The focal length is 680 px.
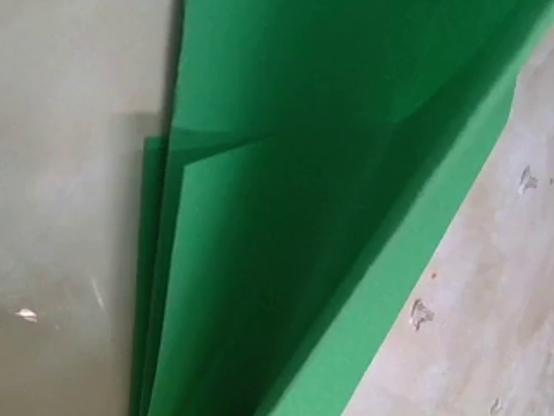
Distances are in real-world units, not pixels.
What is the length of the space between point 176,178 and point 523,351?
6.64 inches

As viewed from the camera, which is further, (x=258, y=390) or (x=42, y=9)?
(x=258, y=390)

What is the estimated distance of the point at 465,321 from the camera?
0.158 m

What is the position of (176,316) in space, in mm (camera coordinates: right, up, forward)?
(-11, -12, 75)

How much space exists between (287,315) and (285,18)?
0.038 m

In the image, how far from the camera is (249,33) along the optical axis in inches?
2.93

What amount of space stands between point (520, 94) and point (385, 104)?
67mm

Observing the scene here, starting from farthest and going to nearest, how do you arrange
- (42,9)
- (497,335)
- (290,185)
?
(497,335) → (290,185) → (42,9)

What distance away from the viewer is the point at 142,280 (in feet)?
0.237

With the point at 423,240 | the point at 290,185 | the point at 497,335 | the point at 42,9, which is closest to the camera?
the point at 42,9

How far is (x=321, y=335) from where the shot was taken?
9.8 centimetres

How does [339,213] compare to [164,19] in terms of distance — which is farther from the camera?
[339,213]

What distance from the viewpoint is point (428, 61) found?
9.8 centimetres

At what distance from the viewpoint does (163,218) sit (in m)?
0.071

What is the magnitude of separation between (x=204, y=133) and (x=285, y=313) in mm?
30

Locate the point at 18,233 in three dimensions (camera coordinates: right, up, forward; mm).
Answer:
(-23, -2, 58)

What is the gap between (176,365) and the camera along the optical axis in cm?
7.7

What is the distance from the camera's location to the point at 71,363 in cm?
6.7

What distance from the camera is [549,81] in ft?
0.538

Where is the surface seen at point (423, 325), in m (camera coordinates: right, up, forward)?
(0.030, -0.024, 0.139)

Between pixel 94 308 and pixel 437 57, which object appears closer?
pixel 94 308
